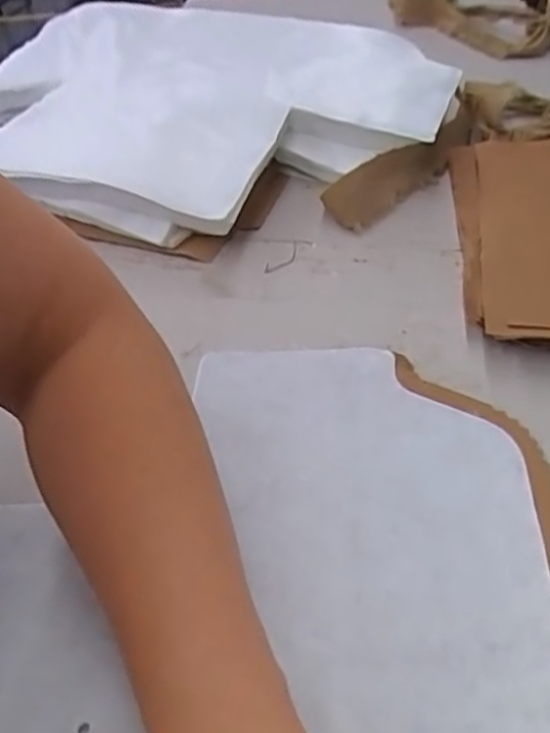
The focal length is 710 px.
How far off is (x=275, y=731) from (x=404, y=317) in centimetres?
25.9

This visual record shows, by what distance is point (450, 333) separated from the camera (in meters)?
0.42

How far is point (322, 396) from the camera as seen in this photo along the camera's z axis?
0.40 m

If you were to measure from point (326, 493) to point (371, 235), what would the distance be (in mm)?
218

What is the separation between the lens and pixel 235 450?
38.0cm

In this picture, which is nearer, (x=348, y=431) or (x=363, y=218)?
(x=348, y=431)

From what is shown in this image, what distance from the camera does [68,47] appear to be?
0.64 m

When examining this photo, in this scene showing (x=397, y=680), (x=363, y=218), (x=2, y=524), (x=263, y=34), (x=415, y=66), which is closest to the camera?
(x=397, y=680)

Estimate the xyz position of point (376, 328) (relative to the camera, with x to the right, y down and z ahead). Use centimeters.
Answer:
(6.3, -2.4, 43.2)

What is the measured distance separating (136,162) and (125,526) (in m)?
0.31

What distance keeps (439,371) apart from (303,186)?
227mm

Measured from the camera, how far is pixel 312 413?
15.53 inches

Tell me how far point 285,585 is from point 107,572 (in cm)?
8.7

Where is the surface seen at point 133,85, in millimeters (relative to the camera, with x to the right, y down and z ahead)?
(-117, -233, 583)

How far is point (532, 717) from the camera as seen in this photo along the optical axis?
27.2 centimetres

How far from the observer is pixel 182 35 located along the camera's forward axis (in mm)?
648

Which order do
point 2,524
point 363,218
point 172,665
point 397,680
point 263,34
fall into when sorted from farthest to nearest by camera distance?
1. point 263,34
2. point 363,218
3. point 2,524
4. point 397,680
5. point 172,665

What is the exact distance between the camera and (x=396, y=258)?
48.1cm

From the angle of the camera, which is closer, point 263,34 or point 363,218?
point 363,218

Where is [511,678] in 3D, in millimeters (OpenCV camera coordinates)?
(95, 125, 283)

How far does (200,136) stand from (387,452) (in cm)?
28.4

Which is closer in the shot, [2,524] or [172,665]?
[172,665]

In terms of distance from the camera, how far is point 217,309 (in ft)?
1.51
